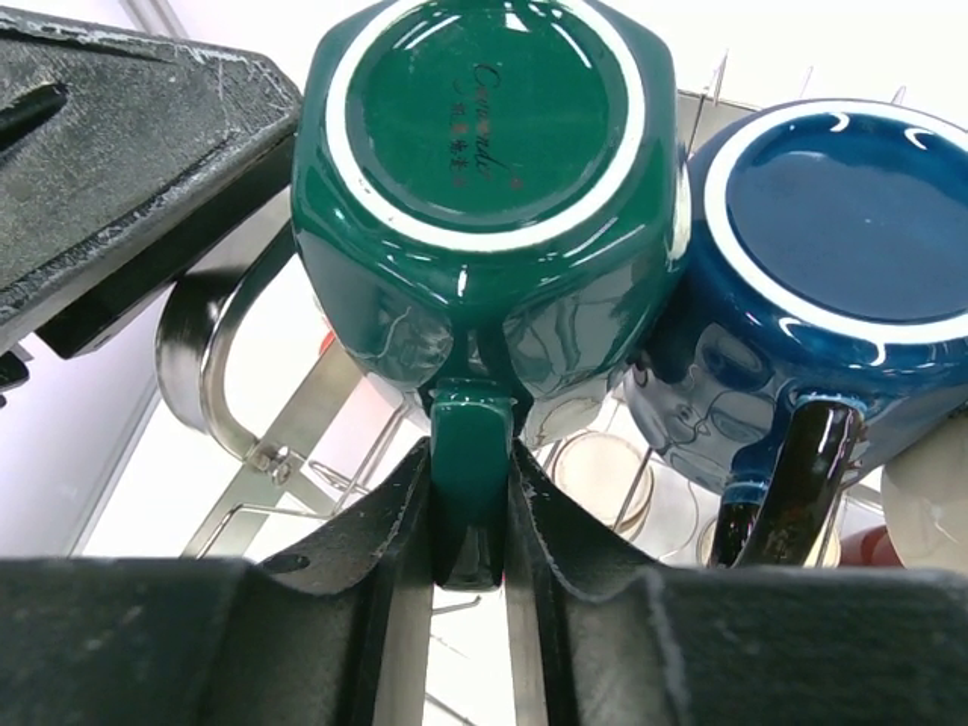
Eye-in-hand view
Discarding the one that sits lower in the picture, which of the navy mug at [805, 351] or the teal mug at [492, 189] is kept?
Answer: The teal mug.
From the camera's view, would pushing the navy mug at [805, 351] on its left side make it slide toward the teal mug at [492, 189]?
Answer: No.
Scanning this image right to left, as in Arabic, would you reach the navy mug at [805, 351] before or after the centre?
Answer: Before.
